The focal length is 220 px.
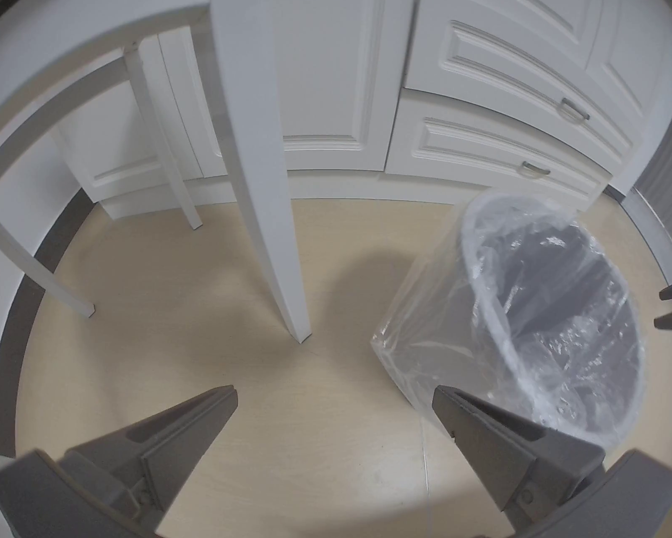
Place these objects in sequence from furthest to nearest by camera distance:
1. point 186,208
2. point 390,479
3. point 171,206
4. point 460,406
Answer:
point 171,206 → point 186,208 → point 390,479 → point 460,406

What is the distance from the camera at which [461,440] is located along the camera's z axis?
0.061 metres

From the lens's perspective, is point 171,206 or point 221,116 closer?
point 221,116

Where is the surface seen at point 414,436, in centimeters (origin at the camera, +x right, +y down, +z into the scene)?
(11.4, 23.7, 24.8)

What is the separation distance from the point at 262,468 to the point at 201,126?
1.898ft

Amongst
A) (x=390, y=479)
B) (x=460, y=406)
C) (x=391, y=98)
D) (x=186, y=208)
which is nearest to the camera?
(x=460, y=406)

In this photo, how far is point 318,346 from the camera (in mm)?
320

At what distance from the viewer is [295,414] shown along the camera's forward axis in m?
0.261

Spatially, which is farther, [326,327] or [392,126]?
[392,126]

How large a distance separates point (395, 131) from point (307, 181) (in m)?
0.216

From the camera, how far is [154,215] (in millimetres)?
481

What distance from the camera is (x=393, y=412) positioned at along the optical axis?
26.8cm

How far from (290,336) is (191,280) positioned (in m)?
0.234

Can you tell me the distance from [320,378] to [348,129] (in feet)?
1.420

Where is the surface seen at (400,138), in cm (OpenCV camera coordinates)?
(12.8, -26.0, 38.9)

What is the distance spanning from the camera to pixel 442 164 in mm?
432

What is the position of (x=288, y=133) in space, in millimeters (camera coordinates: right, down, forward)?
(-88, -259, 373)

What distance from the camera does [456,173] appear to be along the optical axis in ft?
1.478

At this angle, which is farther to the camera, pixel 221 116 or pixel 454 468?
pixel 454 468

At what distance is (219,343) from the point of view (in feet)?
1.018

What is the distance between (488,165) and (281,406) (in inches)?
25.20

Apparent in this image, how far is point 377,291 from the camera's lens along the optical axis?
381mm

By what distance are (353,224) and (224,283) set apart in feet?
0.957
